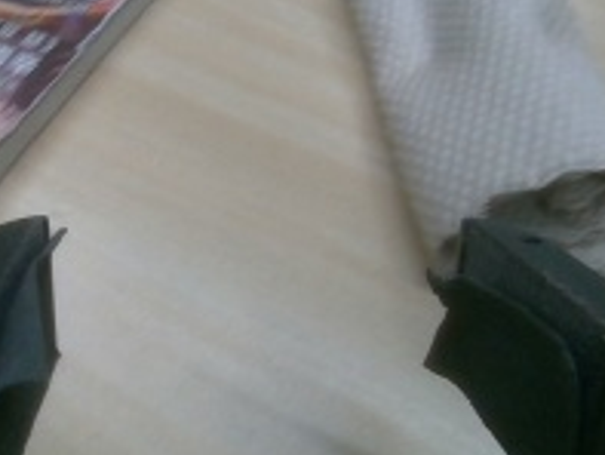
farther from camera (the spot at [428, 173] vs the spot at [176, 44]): The spot at [176, 44]
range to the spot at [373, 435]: 0.137 metres
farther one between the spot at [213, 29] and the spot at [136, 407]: The spot at [213, 29]
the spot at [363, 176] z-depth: 0.170 metres
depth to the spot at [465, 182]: 0.151 metres
